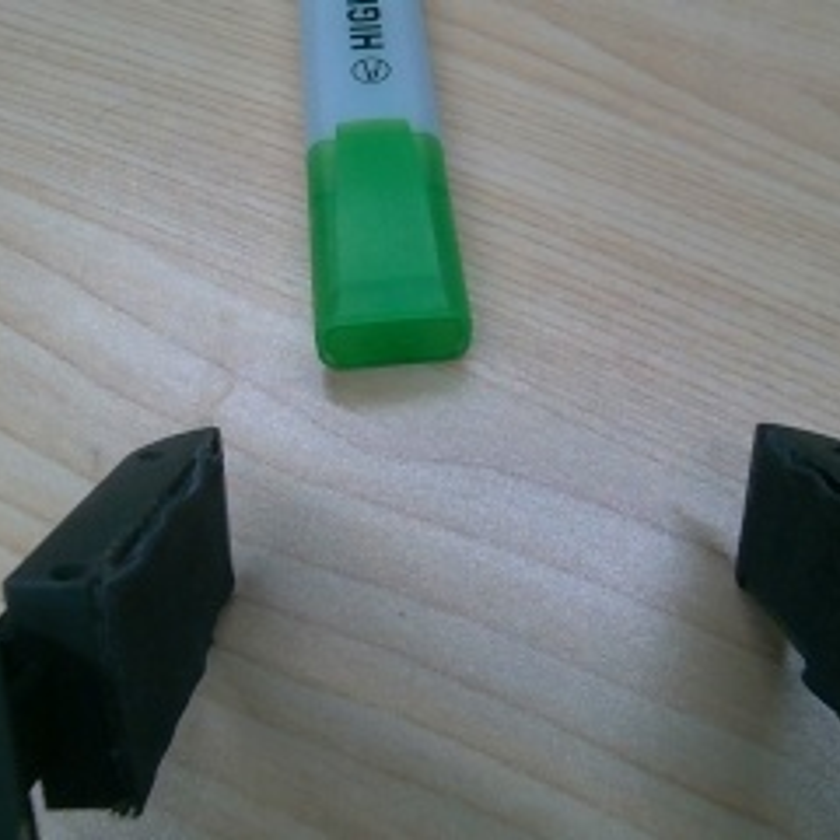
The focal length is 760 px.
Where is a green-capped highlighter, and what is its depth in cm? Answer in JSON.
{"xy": [390, 309], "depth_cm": 11.4}
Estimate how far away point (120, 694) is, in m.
0.062
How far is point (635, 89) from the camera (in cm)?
16.0
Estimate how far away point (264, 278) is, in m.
0.134
